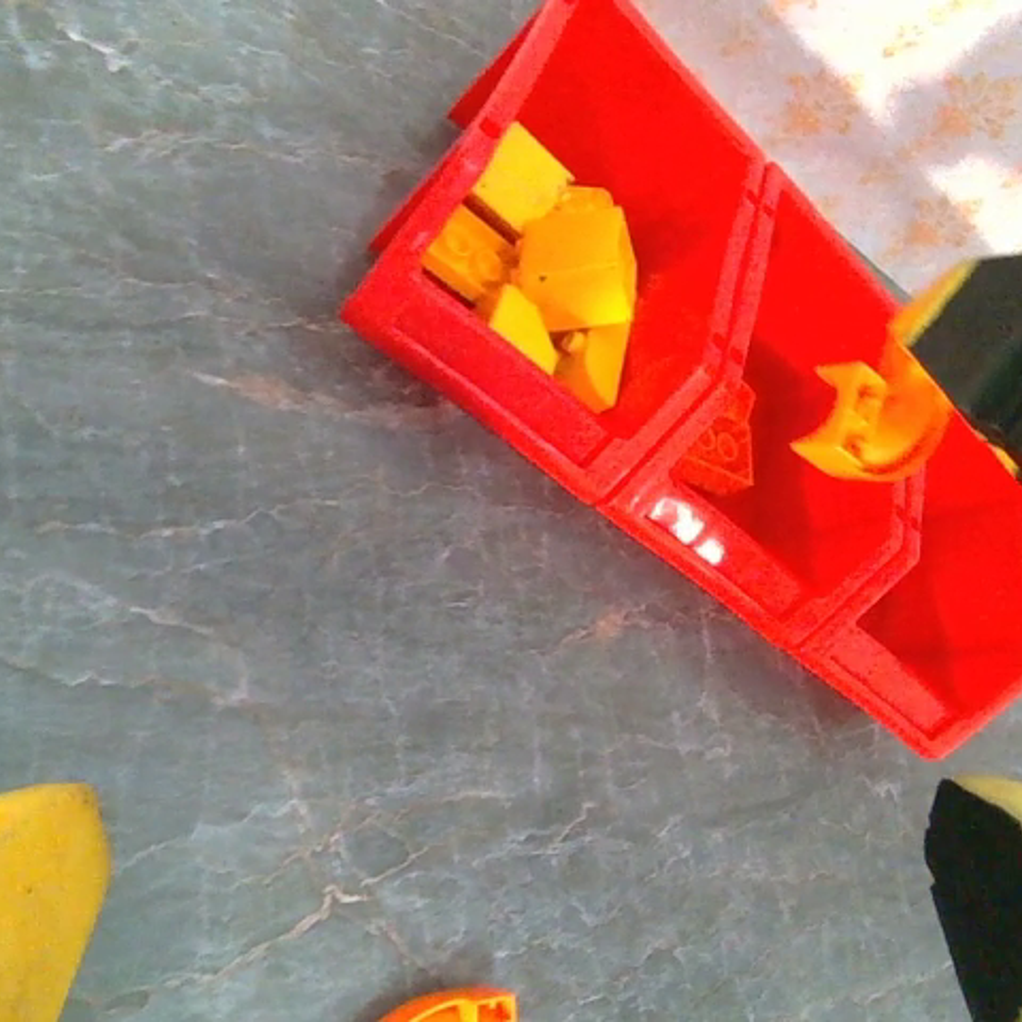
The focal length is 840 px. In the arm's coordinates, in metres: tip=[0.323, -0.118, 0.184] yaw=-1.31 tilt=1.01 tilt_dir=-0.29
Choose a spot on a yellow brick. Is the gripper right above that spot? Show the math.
Yellow brick: pixel (580, 271)
Going straight down, the gripper lands at: (108, 824)
Offset right in the picture: about 0.126 m
Offset up in the picture: about 0.196 m
Picture right, in the arm's axes = (cos(yaw), sin(yaw)) = (cos(-1.31), sin(-1.31)) = (0.258, -0.966)
Picture up, in the arm's axes = (-sin(yaw), cos(yaw)) = (0.966, 0.258)
Move = offset right * picture right + offset up * picture up = 0.126 * (0.258, -0.966) + 0.196 * (0.966, 0.258) = (0.222, -0.071) m
New position = tip + move = (0.323, -0.118) + (0.222, -0.071) = (0.545, -0.189) m
Length of the move = sqrt(0.222^2 + (-0.071)^2) = 0.233 m
Lined up (within 0.02 m)? 0.233 >= 0.02, so no
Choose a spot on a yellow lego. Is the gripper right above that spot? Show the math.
Yellow lego: pixel (522, 182)
Going straight down, the gripper lands at: (108, 824)
Offset right in the picture: about 0.108 m
Offset up in the picture: about 0.238 m
Picture right, in the arm's axes = (cos(yaw), sin(yaw)) = (cos(-1.31), sin(-1.31)) = (0.258, -0.966)
Picture up, in the arm's axes = (-sin(yaw), cos(yaw)) = (0.966, 0.258)
Move = offset right * picture right + offset up * picture up = 0.108 * (0.258, -0.966) + 0.238 * (0.966, 0.258) = (0.258, -0.043) m
New position = tip + move = (0.323, -0.118) + (0.258, -0.043) = (0.581, -0.161) m
Length of the move = sqrt(0.258^2 + (-0.043)^2) = 0.262 m
Lined up (within 0.02 m)? 0.262 >= 0.02, so no
